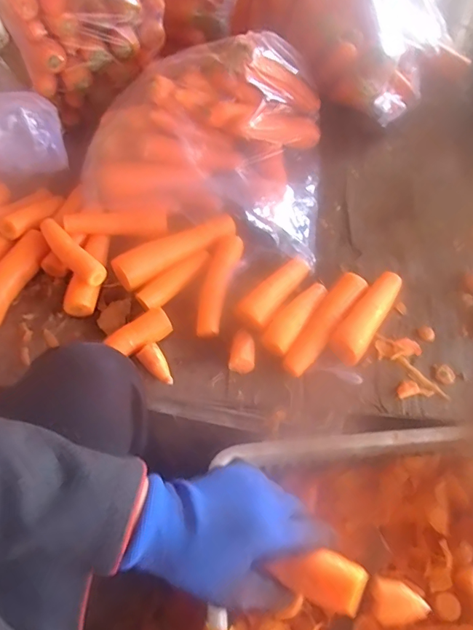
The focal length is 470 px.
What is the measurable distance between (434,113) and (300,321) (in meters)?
0.498

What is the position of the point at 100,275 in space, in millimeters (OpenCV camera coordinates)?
(-184, -53, 630)

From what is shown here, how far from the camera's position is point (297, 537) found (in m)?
0.327

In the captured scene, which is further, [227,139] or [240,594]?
[227,139]

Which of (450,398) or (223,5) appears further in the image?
(223,5)

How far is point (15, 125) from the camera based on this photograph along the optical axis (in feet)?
2.020

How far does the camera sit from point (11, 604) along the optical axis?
0.377 metres

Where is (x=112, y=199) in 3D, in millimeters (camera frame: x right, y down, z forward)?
(-189, -175, 712)

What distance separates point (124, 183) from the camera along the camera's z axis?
0.709 metres

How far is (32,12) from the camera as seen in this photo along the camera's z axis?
69.9 cm

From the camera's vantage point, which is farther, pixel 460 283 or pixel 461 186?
pixel 461 186

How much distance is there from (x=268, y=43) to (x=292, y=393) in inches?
19.74

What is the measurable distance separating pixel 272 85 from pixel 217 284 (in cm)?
32.2

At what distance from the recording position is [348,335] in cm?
59.3

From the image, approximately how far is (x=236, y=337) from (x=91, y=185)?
1.076 feet

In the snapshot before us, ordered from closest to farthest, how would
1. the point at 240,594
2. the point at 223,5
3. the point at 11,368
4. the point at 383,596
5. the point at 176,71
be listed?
the point at 240,594 → the point at 383,596 → the point at 11,368 → the point at 176,71 → the point at 223,5

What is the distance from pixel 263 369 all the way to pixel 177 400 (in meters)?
0.118

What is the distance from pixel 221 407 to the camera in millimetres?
603

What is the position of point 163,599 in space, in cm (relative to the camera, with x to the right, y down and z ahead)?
(-11.4, 44.2, 72.7)

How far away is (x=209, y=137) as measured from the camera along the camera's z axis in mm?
727

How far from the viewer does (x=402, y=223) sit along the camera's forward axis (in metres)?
0.726

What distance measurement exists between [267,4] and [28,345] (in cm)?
71.3

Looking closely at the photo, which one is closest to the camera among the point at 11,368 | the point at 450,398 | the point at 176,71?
the point at 450,398
